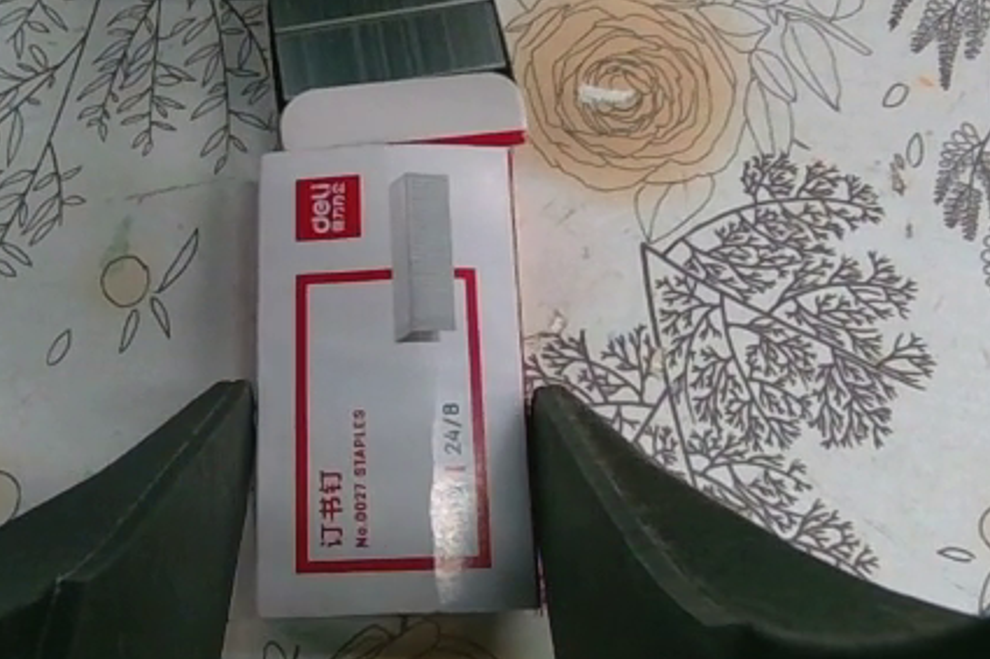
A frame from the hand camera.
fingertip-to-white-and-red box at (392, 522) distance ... 2.1 centimeters
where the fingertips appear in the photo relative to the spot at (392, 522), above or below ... above
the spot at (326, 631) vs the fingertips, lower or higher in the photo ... lower
